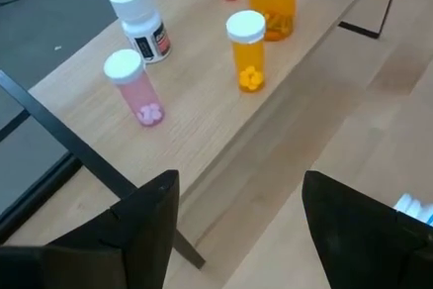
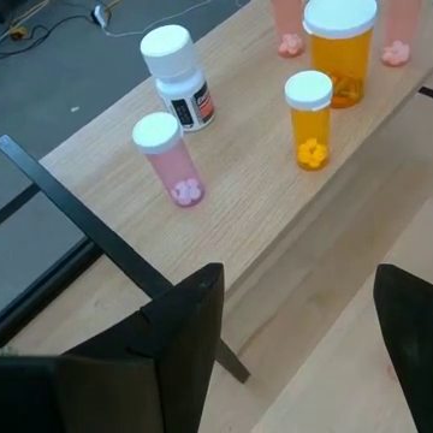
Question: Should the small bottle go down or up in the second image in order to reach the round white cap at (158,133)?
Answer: Down.

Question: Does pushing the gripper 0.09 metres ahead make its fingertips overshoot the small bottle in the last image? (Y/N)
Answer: N.

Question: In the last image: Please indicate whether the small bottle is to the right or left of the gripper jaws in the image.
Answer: Left.

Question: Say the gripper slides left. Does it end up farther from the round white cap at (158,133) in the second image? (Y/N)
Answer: N.

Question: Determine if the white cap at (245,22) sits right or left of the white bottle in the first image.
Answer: Left.

